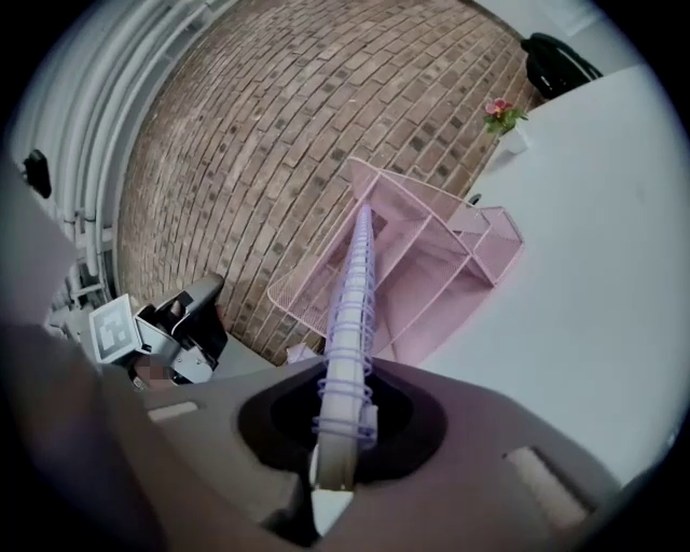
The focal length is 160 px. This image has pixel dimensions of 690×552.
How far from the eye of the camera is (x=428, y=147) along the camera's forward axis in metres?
0.404

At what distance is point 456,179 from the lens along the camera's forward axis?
425 millimetres

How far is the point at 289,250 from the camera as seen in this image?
1.764 ft

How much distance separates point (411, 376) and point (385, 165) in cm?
54.0

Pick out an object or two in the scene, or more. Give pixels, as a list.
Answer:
- notebook (350, 314)
- pink mesh desk organizer (431, 243)

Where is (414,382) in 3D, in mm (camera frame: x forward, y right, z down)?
(64, 32, 49)

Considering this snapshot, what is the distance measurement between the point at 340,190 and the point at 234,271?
1.640 feet

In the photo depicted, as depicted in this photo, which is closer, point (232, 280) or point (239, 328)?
point (232, 280)

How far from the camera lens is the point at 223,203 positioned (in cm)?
49.7

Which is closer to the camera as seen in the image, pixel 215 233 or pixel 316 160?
pixel 316 160

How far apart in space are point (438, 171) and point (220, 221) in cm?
78.6

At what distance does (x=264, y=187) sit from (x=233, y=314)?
0.550 m

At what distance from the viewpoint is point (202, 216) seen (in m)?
0.515

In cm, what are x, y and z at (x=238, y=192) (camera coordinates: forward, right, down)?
(48.3, -37.4, -29.3)

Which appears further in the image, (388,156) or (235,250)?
(235,250)

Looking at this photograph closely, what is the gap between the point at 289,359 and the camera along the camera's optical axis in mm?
374

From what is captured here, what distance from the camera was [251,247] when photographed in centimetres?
54.2

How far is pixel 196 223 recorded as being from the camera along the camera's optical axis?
0.525m
